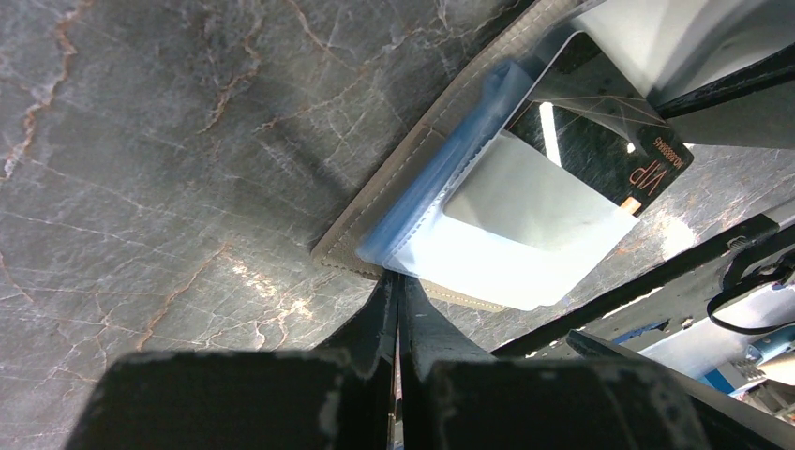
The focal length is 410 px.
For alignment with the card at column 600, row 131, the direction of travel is right.
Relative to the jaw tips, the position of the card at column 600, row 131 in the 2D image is higher.
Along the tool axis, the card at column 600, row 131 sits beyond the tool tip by 0.5 in.
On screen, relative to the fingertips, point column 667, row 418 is lower.
